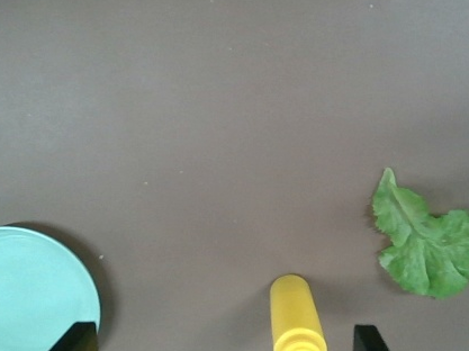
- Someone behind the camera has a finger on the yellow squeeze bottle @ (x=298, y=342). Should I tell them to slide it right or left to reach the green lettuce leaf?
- right
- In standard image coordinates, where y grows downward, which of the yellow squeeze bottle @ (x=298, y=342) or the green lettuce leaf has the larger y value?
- the yellow squeeze bottle
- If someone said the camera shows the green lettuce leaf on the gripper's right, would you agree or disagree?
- agree
